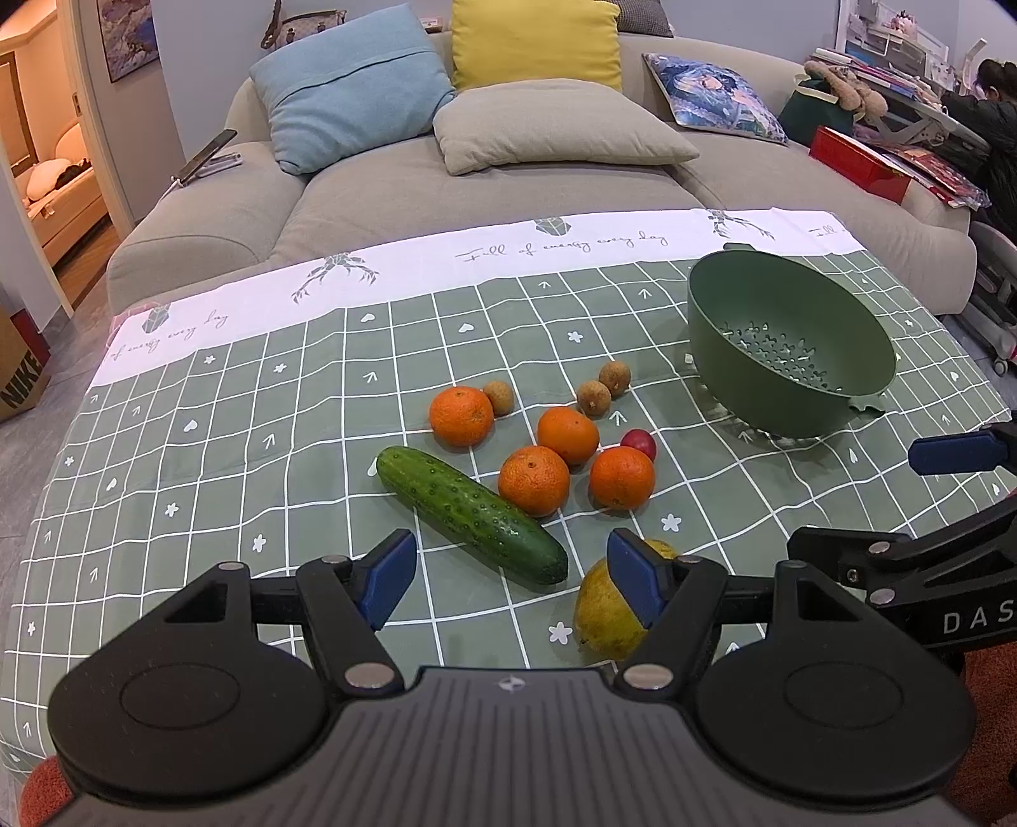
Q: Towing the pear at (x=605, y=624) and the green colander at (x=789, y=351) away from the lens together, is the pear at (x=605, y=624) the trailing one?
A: Yes.
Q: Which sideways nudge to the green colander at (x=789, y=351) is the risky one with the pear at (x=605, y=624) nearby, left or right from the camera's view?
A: Left.
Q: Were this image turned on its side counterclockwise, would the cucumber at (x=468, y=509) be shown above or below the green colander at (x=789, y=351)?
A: Below.
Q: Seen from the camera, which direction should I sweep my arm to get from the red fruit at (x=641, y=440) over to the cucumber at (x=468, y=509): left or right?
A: Left.
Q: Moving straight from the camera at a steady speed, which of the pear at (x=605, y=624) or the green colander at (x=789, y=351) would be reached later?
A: The green colander.
